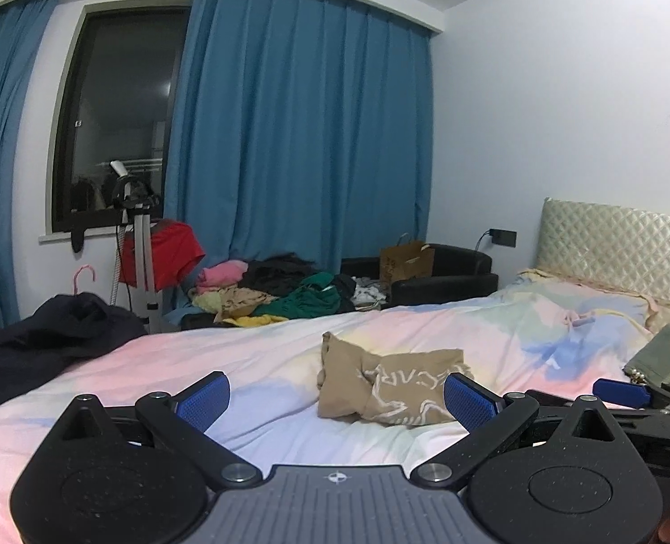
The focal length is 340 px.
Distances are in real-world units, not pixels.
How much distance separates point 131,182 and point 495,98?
203.5 centimetres

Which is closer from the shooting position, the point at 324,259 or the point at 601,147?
the point at 601,147

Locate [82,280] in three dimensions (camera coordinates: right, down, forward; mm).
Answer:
(-1496, 25, 1590)

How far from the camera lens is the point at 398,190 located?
89.86 inches

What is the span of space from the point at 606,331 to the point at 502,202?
1212 millimetres

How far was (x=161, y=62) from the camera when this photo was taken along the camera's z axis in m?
1.65

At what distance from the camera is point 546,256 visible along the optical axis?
1.46m

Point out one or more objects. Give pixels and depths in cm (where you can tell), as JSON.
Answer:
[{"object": "green garment", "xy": [665, 355]}, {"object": "dark garment", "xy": [43, 336]}, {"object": "pastel bed", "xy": [244, 360], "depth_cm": 71.0}, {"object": "headboard", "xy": [617, 248], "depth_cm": 111.3}, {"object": "black armchair", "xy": [446, 278], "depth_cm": 166.1}]

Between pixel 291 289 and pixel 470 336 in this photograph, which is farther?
pixel 291 289

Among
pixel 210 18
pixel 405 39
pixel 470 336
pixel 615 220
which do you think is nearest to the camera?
pixel 470 336

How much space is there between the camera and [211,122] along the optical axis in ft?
5.47

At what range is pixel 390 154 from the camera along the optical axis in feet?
7.19

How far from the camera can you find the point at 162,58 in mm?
1642

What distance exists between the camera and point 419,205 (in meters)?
2.35

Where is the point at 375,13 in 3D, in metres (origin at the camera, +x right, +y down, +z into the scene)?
(0.283, -1.877, 1.890)

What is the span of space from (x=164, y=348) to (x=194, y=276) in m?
1.07

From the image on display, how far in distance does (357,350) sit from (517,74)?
6.302ft

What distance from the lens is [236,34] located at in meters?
1.59
